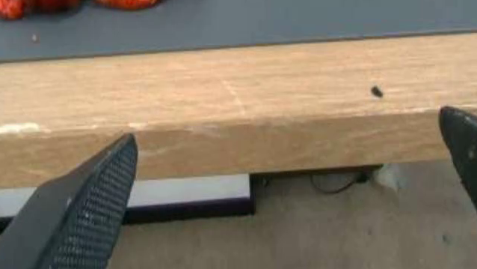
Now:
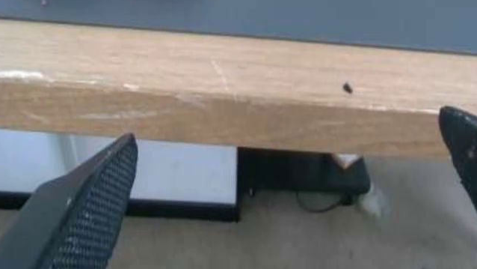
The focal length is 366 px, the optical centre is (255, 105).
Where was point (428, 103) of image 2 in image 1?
[468, 96]
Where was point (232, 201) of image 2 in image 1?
[247, 193]
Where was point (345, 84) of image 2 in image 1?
[374, 86]
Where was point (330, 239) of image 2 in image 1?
[347, 219]
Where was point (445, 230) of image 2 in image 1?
[463, 194]
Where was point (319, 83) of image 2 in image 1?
[344, 90]
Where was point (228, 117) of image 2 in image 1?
[247, 143]
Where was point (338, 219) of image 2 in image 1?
[354, 197]
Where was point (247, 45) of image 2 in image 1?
[259, 55]
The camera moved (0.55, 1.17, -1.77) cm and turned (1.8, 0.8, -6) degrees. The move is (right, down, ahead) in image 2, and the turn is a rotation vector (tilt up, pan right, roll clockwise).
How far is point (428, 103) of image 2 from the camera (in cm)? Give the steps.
In image 1: (468, 96)
Lens distortion: small
Corrected for the turn = (468, 96) rotated by (-1.8, -0.8, 6) degrees = (461, 129)
Parallax in x = 461 − 428 = 33 px
Pixels from centre = 461 − 255 = 206 px
Depth = (focal length × move right − pixels from centre × move ahead) ÷ parallax = (366 × 0.55 − 206 × (-1.77)) ÷ 33 = (201.3 − (-364.62)) ÷ 33 = 565.92 ÷ 33 = 17.1 cm
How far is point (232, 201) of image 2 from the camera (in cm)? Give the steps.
In image 1: (247, 193)
Lens distortion: small, but non-square pixels can throw off triangulation
Depth ≈ 109.4 cm
